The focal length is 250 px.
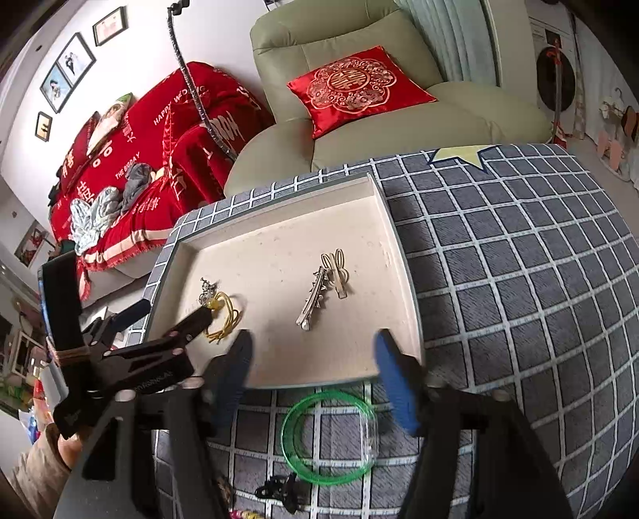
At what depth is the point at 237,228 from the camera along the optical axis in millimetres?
314

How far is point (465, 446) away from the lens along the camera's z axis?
0.368ft

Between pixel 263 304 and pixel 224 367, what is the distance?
0.509 feet

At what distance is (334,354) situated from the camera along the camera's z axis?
188 mm

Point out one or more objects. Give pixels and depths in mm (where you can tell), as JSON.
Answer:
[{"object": "silver hair clip", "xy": [314, 300], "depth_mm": 215}, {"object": "silver heart pendant", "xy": [207, 290], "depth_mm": 277}, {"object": "sunflower charm", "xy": [224, 315], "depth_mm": 251}, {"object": "cream tray", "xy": [395, 248]}, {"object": "gold clip", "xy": [338, 272], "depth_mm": 230}, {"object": "grey checked cloth", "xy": [519, 280], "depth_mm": 158}]

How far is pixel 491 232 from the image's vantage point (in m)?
0.193

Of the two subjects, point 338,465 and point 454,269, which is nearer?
point 338,465

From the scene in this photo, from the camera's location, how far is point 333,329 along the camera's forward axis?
20.1cm

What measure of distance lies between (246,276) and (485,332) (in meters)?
0.245

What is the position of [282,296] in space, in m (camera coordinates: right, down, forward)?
(-0.030, 0.023, 0.238)

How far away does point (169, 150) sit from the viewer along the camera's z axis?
795 millimetres

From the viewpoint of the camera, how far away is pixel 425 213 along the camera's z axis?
0.235 meters

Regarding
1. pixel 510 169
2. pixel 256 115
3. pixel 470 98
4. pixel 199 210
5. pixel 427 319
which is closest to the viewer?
pixel 427 319

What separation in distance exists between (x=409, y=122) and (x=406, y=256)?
0.504 meters

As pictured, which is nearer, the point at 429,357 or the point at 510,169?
the point at 429,357

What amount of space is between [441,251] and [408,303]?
0.064 meters

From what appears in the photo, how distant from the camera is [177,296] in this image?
0.301 meters

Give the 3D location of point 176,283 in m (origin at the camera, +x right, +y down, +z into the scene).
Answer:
(-0.192, 0.015, 0.308)
